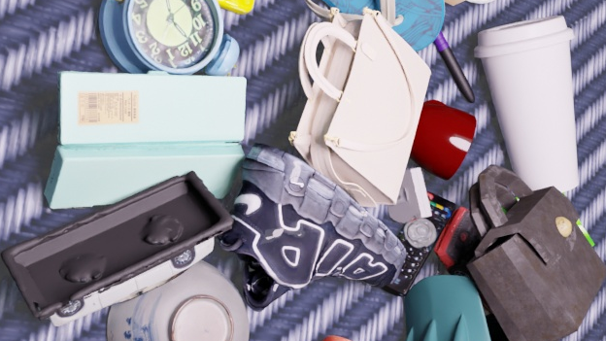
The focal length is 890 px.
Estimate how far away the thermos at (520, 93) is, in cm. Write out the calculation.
Opposite edges: (527, 20), (533, 189)
Actual size across the line of sight ~ 22.4 cm
Size in the image = sqrt((533 - 527)**2 + (189 - 20)**2) = 169 px
Depth = focal length * actual size / size in the image = 890 * 22.4 / 169 = 118.0 cm
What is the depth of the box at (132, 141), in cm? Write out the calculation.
Opposite edges: (54, 153), (244, 153)
Actual size across the line of sight ~ 18.2 cm
Size in the image = 244 - 54 = 190 px
Depth = focal length * actual size / size in the image = 890 * 18.2 / 190 = 85.3 cm
